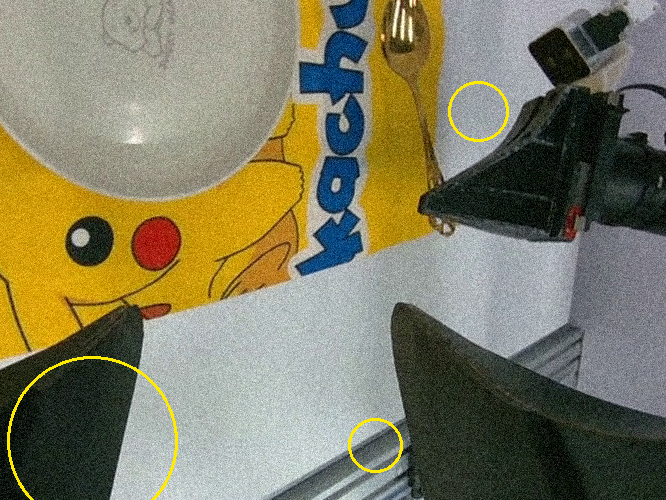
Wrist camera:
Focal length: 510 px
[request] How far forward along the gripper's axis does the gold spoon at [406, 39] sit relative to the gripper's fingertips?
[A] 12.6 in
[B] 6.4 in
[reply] A
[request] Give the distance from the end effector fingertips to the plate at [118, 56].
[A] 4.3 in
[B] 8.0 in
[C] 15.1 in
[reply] B
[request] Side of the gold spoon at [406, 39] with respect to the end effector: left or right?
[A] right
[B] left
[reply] A
